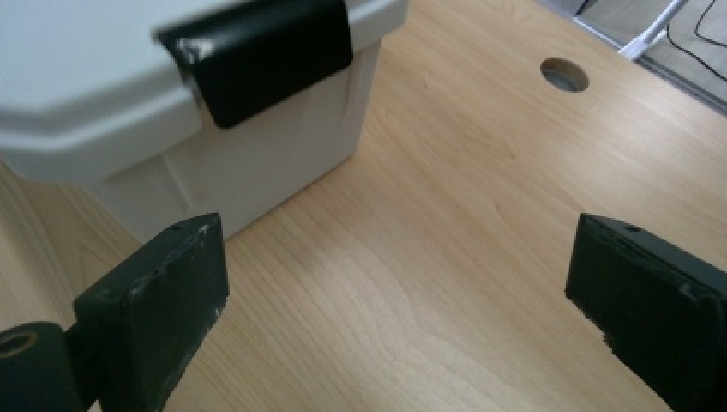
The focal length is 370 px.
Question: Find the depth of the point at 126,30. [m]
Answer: 0.123 metres.

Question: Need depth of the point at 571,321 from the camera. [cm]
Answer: 24.2 centimetres.

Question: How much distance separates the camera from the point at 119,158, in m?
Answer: 0.121 metres.

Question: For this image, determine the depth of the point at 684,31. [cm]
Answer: 148.4 centimetres.

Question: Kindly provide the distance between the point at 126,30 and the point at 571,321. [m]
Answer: 0.280 metres.

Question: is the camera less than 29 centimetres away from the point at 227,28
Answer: Yes.

